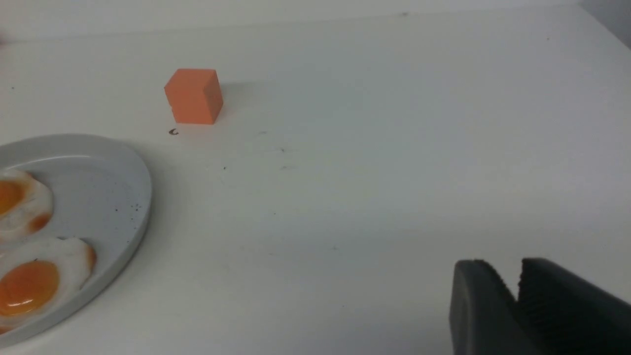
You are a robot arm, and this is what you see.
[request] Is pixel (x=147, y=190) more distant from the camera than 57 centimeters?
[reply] No.
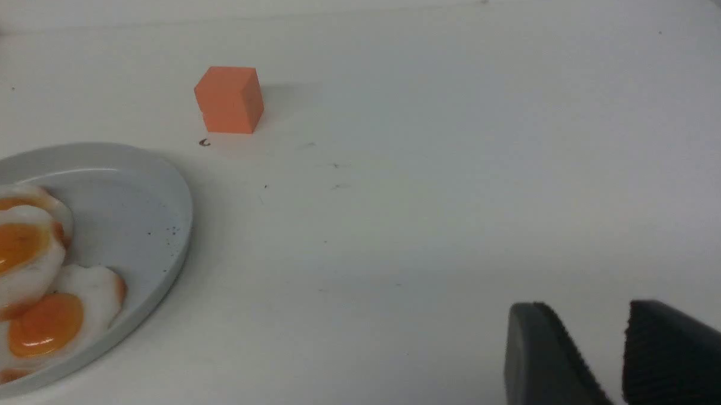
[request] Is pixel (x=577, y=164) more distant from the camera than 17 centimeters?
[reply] Yes.
